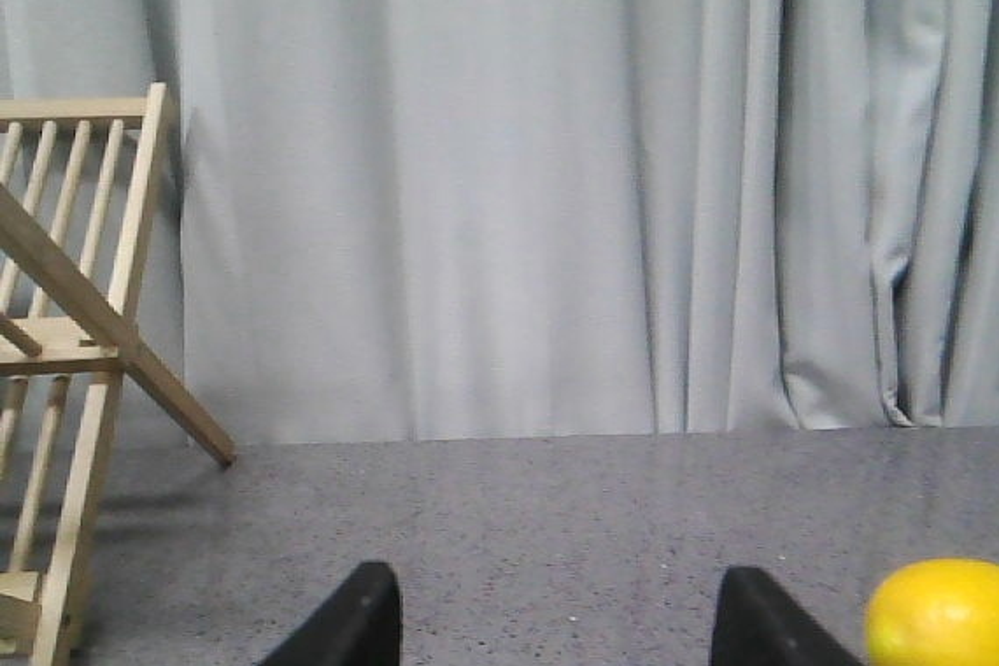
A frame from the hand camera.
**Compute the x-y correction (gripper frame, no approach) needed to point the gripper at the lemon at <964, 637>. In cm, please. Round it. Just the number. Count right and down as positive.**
16, 14

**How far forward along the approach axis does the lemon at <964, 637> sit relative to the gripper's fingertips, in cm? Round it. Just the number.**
18

